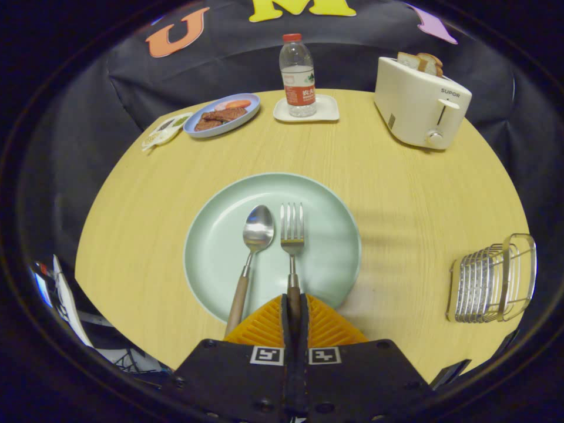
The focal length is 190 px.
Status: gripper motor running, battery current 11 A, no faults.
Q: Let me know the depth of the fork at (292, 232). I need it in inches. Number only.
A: 8
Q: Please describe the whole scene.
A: A light wooden table is set with a pale green plate and cutlery, along with a plate of food, a bottle on a white tray, a toaster holding bread and a metal wire rack. Dark fabric with colourful cut-out letters hangs behind the table. A gripper with yellow-orange fingers reaches in from the bottom.
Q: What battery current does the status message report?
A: 11 A
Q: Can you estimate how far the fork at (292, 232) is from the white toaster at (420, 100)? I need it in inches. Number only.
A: 12
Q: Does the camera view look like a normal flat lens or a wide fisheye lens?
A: A wide fisheye lens
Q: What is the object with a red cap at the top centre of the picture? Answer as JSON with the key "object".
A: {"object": "bottle"}
